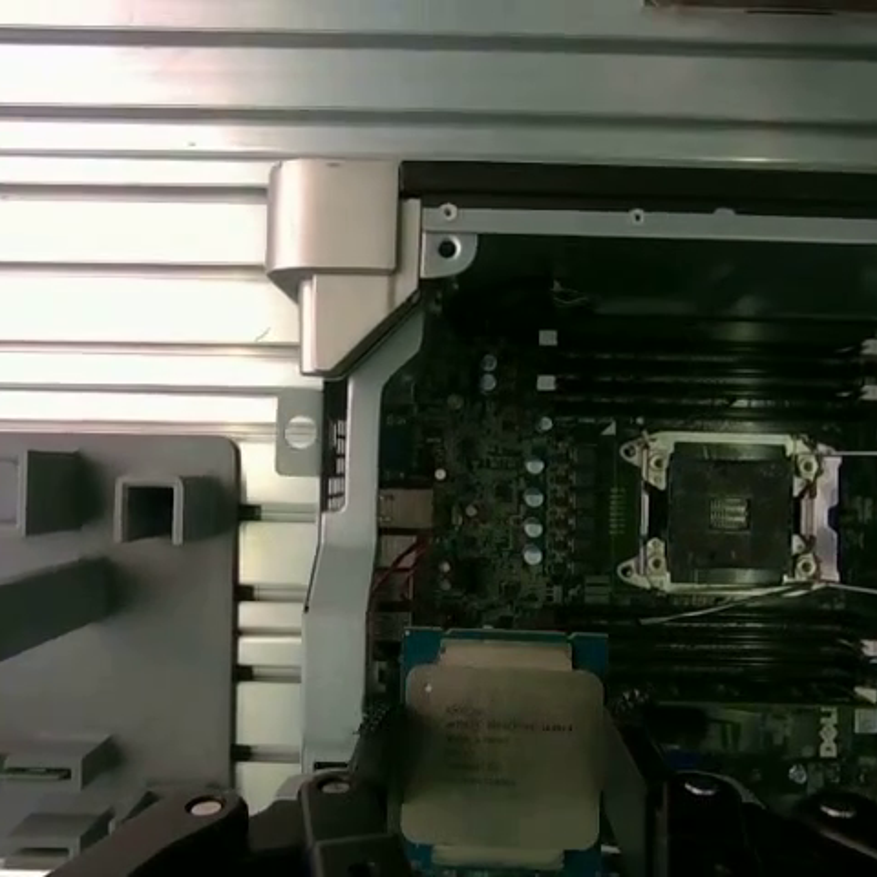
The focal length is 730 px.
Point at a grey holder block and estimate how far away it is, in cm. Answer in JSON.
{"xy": [176, 510], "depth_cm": 31.4}
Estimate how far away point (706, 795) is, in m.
0.11
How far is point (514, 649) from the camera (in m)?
0.16
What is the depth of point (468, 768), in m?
0.15
